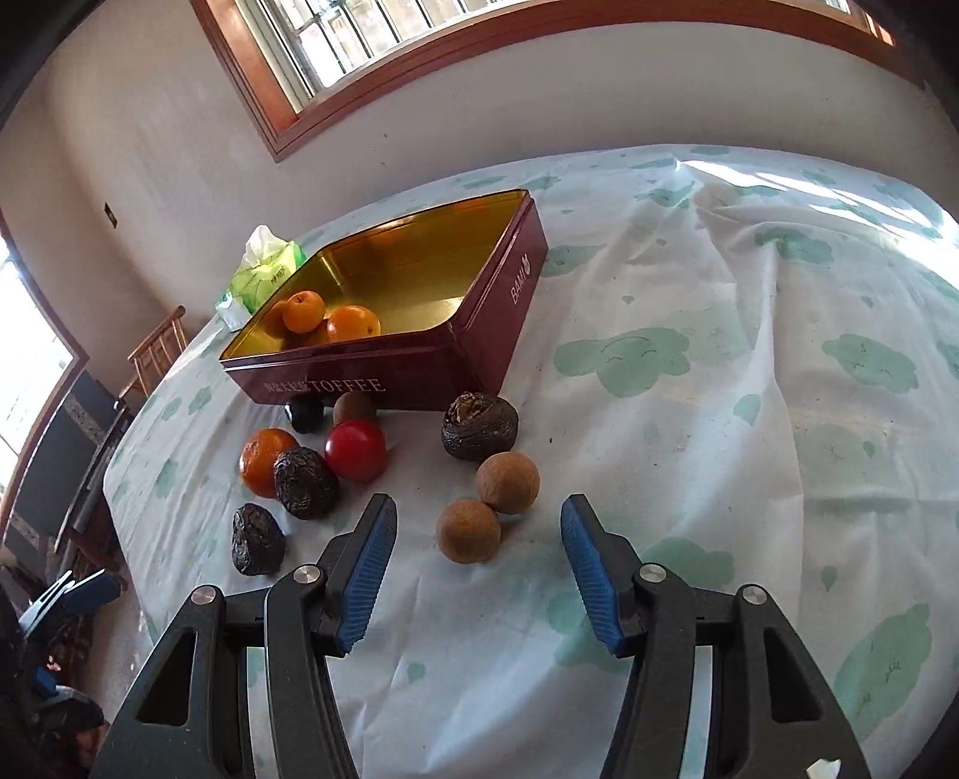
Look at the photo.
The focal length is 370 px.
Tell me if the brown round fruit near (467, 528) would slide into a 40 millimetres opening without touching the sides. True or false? true
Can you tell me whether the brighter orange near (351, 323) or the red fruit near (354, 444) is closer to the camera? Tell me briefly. The red fruit, I think.
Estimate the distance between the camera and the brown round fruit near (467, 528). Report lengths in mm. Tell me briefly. Maybe 121 millimetres.
